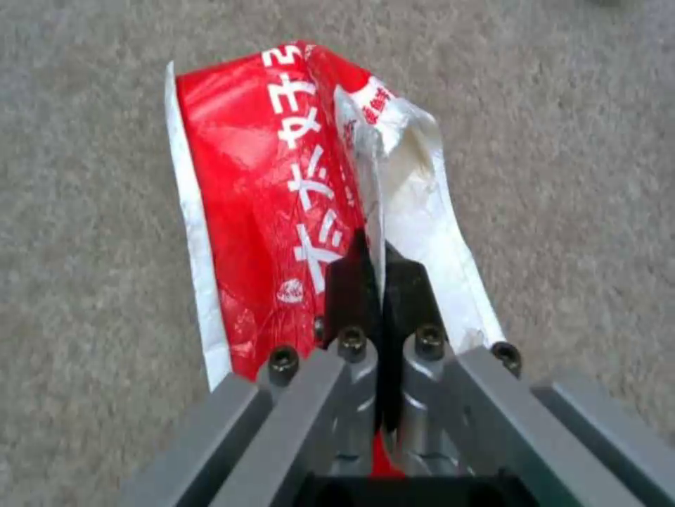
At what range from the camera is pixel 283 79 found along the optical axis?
14.4 cm

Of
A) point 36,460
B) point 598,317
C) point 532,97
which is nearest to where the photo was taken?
point 36,460

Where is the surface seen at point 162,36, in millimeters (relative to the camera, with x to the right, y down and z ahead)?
(-83, -78, 161)

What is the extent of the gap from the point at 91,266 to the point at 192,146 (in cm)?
5.1

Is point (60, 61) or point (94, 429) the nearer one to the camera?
point (94, 429)

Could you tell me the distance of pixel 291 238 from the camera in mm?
131

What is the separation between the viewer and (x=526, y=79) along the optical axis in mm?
166

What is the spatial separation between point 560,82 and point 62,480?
237 mm

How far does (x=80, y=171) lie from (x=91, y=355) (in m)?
0.059

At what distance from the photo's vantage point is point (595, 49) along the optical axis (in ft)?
0.570

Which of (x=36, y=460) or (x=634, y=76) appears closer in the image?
(x=36, y=460)

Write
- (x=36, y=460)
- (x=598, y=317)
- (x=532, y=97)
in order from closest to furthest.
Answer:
1. (x=36, y=460)
2. (x=598, y=317)
3. (x=532, y=97)

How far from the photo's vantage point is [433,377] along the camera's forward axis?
85mm

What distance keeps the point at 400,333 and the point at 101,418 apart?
0.336 feet

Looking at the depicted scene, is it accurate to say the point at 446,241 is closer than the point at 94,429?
No

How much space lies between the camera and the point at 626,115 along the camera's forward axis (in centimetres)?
16.4

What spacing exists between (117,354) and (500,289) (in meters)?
0.145

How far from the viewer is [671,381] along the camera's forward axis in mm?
129

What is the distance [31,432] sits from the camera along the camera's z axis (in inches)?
4.44

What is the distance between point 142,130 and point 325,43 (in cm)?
8.8

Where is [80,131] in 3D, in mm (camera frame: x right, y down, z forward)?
(-110, -40, 145)

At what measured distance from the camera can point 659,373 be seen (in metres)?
0.130

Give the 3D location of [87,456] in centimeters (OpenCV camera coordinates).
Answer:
(-8.2, 4.9, 11.2)
